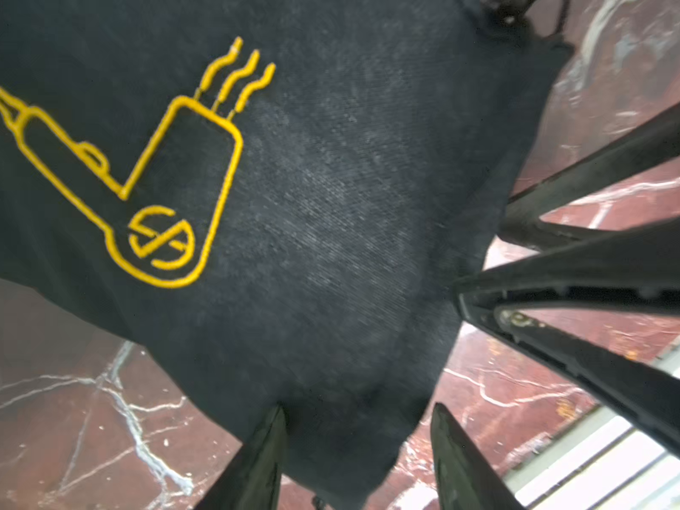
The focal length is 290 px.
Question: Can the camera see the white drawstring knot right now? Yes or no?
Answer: no

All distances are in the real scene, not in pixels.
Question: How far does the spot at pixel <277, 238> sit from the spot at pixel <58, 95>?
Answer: Somewhere around 7.4 cm.

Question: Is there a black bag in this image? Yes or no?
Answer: yes

